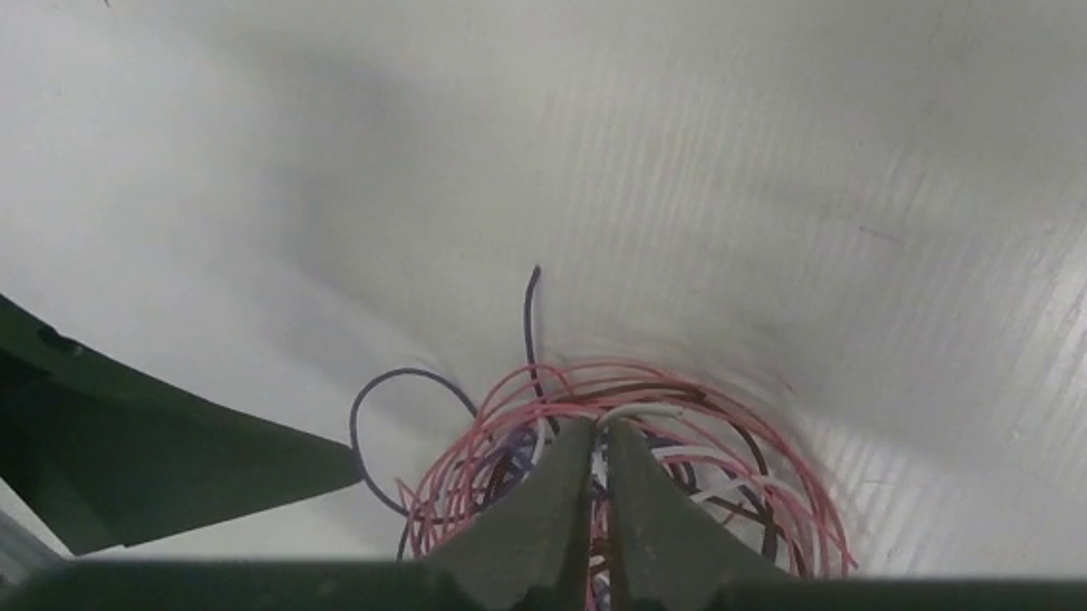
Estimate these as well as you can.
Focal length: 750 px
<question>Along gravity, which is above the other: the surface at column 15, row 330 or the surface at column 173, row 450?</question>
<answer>the surface at column 15, row 330</answer>
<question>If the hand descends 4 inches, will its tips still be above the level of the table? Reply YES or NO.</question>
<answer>NO</answer>
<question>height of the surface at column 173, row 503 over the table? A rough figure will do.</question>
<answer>3 inches</answer>
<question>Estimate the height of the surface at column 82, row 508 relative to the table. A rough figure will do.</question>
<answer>3 inches</answer>
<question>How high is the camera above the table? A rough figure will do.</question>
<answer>8 inches</answer>
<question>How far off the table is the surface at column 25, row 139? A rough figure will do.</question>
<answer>0 inches</answer>
